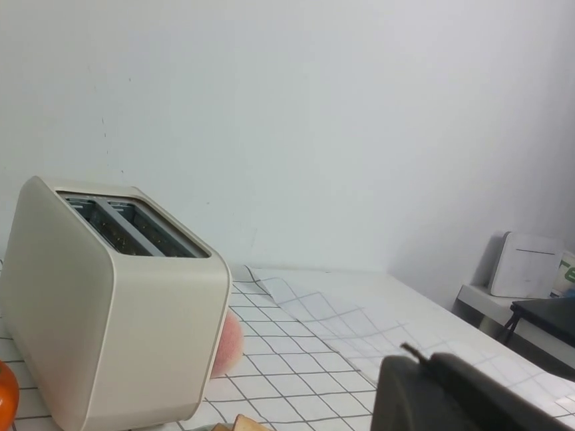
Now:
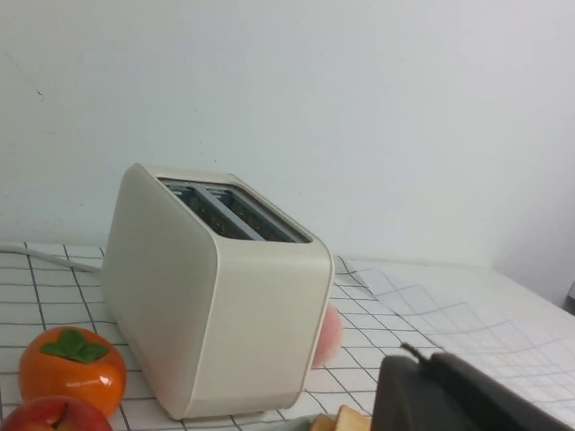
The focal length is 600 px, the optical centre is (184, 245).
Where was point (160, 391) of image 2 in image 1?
[55, 409]
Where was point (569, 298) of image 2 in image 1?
[458, 301]
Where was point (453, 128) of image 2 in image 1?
[350, 142]
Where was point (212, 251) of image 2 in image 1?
[109, 267]
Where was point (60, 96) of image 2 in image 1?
out of view
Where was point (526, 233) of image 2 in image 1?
[417, 242]
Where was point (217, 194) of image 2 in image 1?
[120, 207]
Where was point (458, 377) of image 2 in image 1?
on the gripper
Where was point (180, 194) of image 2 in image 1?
[81, 208]
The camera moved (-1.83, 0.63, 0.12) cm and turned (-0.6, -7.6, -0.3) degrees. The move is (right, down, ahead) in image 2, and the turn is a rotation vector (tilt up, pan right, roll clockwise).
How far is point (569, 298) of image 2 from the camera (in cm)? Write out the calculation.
In image 1: (458, 301)
Lens distortion: small
Corrected for the turn = (458, 301) rotated by (0.6, 7.6, 0.3) degrees = (560, 300)
Shift in x = 560 - 569 = -9 px, too small to triangulate
Depth by eye: about 127.8 cm
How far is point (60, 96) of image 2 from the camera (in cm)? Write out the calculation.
In image 1: out of view, so can't triangulate
Depth by eye: about 72.8 cm
